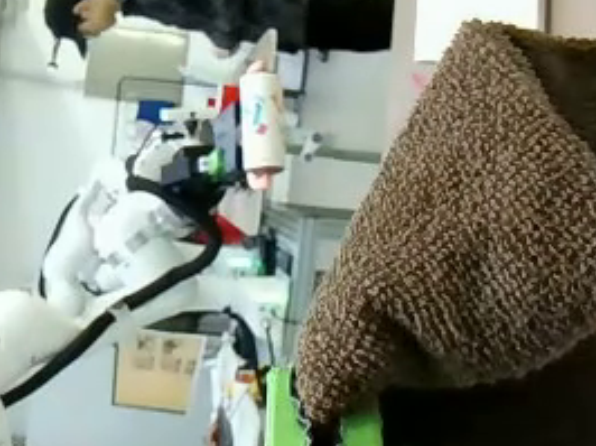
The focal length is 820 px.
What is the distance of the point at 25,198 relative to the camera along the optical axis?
5.360 metres

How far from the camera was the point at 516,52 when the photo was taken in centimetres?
13.3

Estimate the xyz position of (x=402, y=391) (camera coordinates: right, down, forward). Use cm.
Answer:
(1.9, 3.0, 14.3)

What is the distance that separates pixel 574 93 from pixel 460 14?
1.871 ft

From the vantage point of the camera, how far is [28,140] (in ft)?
17.670

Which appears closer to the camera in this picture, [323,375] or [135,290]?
[323,375]

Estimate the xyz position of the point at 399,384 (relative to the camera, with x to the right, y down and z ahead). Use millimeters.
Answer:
(17, 26, 129)

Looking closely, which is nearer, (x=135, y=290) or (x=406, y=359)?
(x=406, y=359)

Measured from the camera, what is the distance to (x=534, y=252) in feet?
0.409

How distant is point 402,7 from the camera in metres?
1.073

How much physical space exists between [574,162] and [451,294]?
1.12 inches

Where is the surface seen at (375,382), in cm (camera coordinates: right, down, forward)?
(1.3, 2.5, 12.7)

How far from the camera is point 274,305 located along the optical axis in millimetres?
2389

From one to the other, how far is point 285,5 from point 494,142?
2.165 meters

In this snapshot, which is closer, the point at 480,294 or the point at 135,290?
the point at 480,294

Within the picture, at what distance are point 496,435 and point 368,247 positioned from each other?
0.155ft

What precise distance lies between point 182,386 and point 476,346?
3260 mm

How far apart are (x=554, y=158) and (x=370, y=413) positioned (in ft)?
0.162

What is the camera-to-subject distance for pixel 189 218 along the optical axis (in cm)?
107.3

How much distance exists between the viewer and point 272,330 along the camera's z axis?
2.423 meters

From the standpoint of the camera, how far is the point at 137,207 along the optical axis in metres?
1.076
